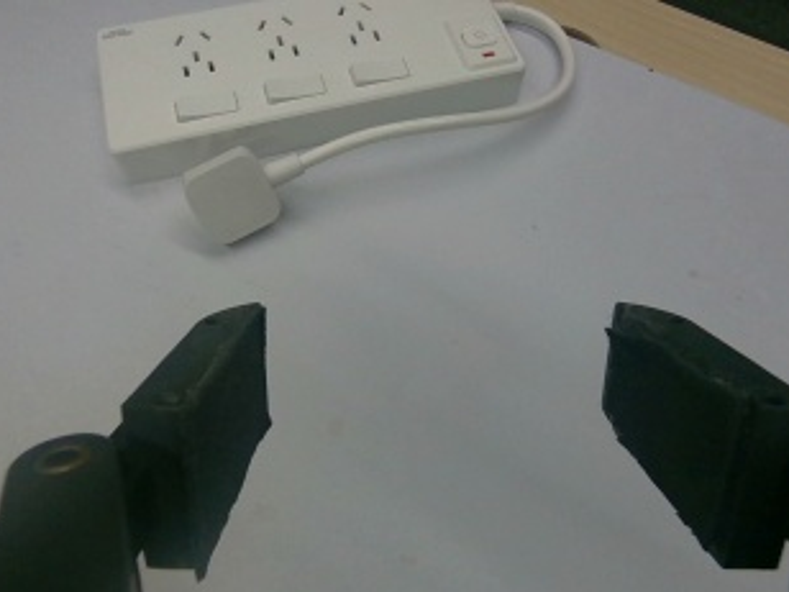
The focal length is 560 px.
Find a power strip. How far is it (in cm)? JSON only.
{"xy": [260, 75], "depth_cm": 28.1}
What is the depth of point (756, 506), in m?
0.070
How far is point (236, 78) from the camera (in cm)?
28.0
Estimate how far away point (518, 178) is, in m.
0.286
